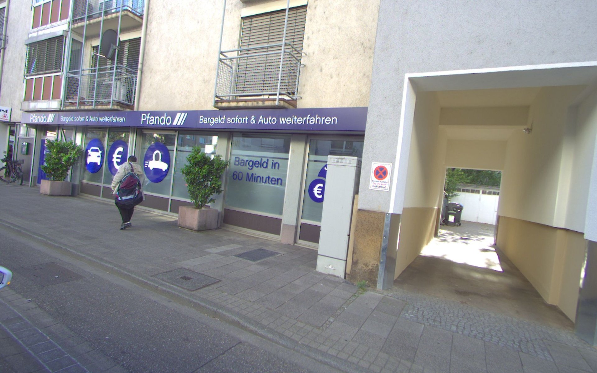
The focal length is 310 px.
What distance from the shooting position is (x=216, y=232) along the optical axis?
24.9 feet

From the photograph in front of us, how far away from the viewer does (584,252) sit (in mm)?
4200

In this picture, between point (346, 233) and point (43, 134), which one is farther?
point (43, 134)

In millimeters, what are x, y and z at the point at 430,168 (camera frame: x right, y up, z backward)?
(3467, 685, -8162)

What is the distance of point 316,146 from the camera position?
287 inches

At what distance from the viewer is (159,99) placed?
9238 mm

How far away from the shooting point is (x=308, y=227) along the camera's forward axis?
22.4ft

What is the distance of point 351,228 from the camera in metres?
4.89

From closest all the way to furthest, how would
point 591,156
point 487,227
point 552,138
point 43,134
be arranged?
point 591,156, point 552,138, point 43,134, point 487,227

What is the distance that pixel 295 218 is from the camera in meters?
6.90

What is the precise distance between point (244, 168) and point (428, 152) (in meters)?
4.69

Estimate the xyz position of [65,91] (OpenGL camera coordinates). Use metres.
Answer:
(-8.18, 3.47, -10.73)

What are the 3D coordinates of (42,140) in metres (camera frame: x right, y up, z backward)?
(-10.68, 2.15, -12.73)

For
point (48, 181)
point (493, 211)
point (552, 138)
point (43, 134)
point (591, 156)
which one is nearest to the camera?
point (591, 156)

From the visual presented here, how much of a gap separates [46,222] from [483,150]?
14793mm

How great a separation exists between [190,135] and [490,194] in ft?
102

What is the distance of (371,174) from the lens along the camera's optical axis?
468 centimetres

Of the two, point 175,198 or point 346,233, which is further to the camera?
point 175,198

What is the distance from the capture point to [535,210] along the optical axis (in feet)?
21.1

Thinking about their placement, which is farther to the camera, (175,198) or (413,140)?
(175,198)

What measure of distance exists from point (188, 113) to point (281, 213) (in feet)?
11.5

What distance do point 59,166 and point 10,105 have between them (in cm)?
677

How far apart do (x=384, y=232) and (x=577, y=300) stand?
2.75m
